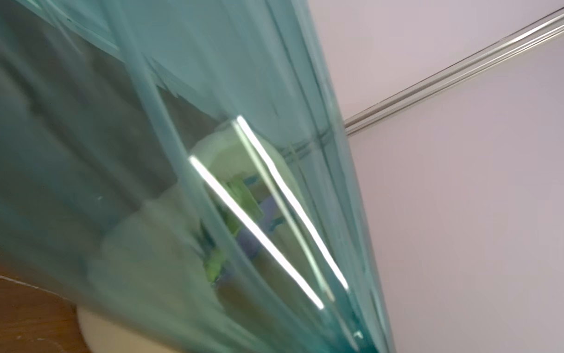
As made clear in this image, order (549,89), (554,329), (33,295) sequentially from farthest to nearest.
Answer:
1. (549,89)
2. (554,329)
3. (33,295)

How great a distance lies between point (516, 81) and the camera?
1.922 ft

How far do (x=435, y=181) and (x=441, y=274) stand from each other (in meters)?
0.18

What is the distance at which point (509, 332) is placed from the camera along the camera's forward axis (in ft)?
1.76

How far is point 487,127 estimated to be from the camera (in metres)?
0.60

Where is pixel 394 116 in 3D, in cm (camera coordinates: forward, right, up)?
(70.3, 26.0, 12.4)

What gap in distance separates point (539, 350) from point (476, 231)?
227 mm

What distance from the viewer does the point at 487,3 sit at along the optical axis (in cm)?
56.6

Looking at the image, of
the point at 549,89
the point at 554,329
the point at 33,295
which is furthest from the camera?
the point at 549,89

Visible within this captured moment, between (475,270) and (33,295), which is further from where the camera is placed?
(475,270)

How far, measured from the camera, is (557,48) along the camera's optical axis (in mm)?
555

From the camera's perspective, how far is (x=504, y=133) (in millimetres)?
584

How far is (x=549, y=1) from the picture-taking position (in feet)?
1.77

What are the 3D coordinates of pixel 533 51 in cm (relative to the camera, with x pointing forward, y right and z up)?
(57.5, 48.9, 22.5)

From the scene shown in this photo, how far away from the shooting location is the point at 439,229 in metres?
0.62

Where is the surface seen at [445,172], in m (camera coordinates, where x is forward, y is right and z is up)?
(0.632, 0.348, 0.006)

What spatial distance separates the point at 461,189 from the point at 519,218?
4.49 inches

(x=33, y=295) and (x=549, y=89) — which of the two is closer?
(x=33, y=295)

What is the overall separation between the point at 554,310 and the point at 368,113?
1.699ft

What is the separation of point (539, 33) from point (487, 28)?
0.09 meters

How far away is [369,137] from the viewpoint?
0.73 metres

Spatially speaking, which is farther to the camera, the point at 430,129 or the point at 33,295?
the point at 430,129

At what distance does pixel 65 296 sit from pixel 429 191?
0.62m
